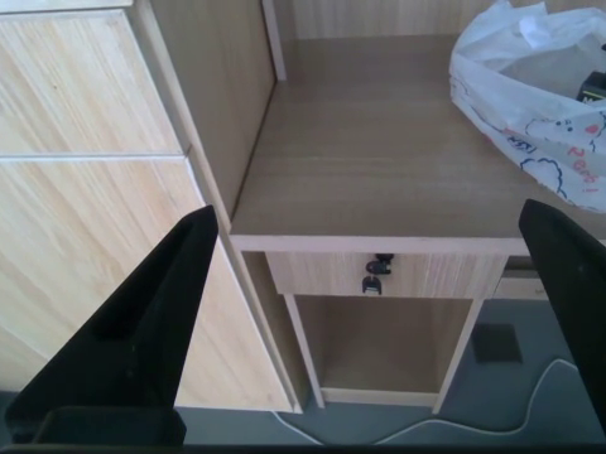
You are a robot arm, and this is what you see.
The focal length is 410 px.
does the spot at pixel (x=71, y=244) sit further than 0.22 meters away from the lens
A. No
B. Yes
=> B
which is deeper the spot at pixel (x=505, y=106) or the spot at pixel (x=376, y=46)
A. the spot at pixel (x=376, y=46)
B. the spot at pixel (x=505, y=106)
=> A
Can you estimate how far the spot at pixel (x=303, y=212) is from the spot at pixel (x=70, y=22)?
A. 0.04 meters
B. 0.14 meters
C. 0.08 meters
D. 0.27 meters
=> D
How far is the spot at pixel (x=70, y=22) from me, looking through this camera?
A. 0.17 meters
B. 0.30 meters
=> B
